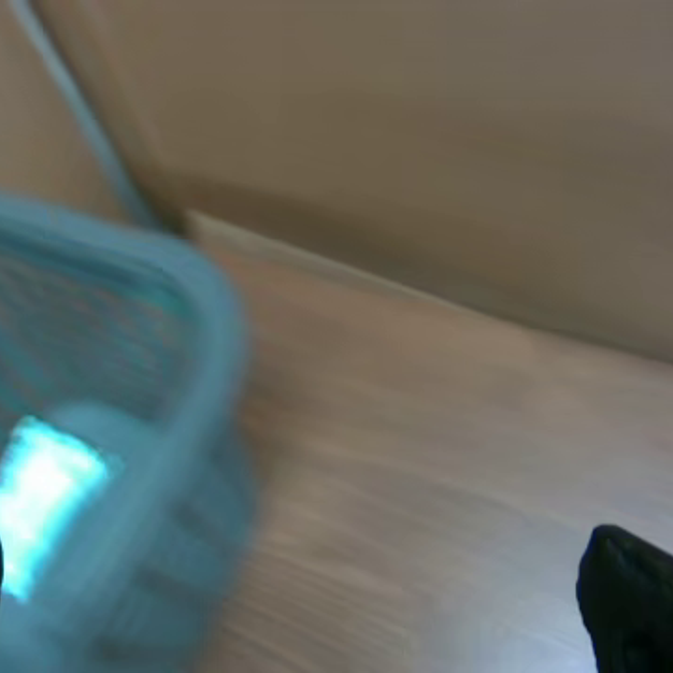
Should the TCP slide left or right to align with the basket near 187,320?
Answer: Left
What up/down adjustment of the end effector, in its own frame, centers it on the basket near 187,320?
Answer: Down by 3.0 in
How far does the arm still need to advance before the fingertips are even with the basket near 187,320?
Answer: 9.9 in
